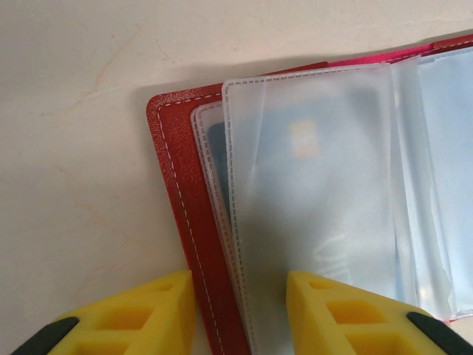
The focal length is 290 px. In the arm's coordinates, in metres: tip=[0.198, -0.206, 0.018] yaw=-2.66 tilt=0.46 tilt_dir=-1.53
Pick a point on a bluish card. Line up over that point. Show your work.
Bluish card: at (304, 141)
Going straight down, the gripper lands at: (241, 284)
Gap right in the picture ≈ 0.020 m
Gap up in the picture ≈ 0.046 m
Picture right, in the arm's axes = (cos(yaw), sin(yaw)) = (cos(-2.66), sin(-2.66)) = (-0.886, -0.463)
Picture up, in the arm's axes = (-sin(yaw), cos(yaw)) = (0.463, -0.886)
Move = gap right × picture right + gap up × picture up = 0.020 × (-0.886, -0.463) + 0.046 × (0.463, -0.886) = (0.004, -0.050) m
Target = tip + move = (0.198, -0.206) + (0.004, -0.050) = (0.202, -0.256) m
Distance to move = √(0.004² + (-0.050)²) = 0.050 m
Lined up before moving (within 0.02 m)? 0.050 ≥ 0.02, so no
